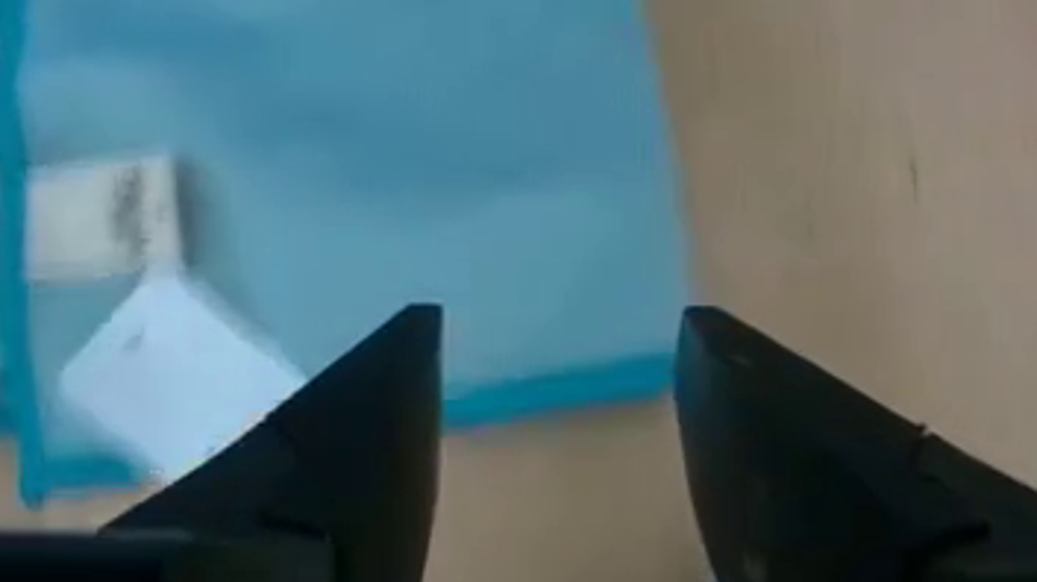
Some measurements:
If the items were listed from top to bottom as they appear in the image, would the white label seen at (101, 204) come before the blank white card tag seen at (171, 380)?
(A) no
(B) yes
(B)
If only the right half of the picture were kept, would the white label seen at (101, 204) be cropped out?
(A) no
(B) yes
(B)
Say someone nudges the blank white card tag seen at (171, 380) straight toward the middle of the picture. Would it slide right or left?
(A) left
(B) right
(B)
